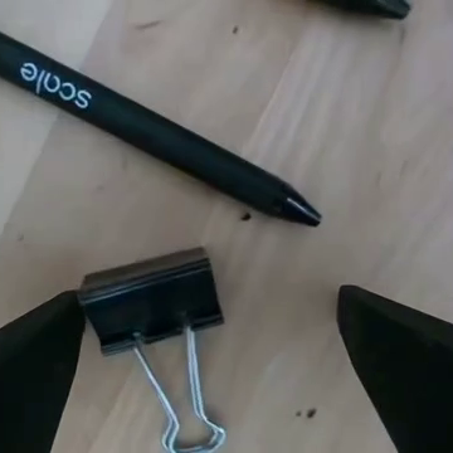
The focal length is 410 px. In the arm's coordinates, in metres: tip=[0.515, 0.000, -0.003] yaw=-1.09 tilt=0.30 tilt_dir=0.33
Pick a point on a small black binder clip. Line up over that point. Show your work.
Small black binder clip: at (146, 298)
Spot straight below the gripper: (205, 302)
Offset right in the picture ≈ -0.015 m
Offset up in the picture ≈ 0.003 m
Picture right, in the arm's axes = (cos(yaw), sin(yaw)) = (cos(-1.09), sin(-1.09)) = (0.462, -0.887)
Picture up, in the arm's axes = (-sin(yaw), cos(yaw)) = (0.887, 0.462)
Move = offset right × picture right + offset up × picture up = -0.015 × (0.462, -0.887) + 0.003 × (0.887, 0.462) = (-0.004, 0.015) m
Goal = tip + move = (0.515, 0.000) + (-0.004, 0.015) = (0.511, 0.015) m
Distance to move = √((-0.004)² + 0.015²) = 0.016 m
Lined up before the move (within 0.02 m)? 0.016 < 0.02, so yes
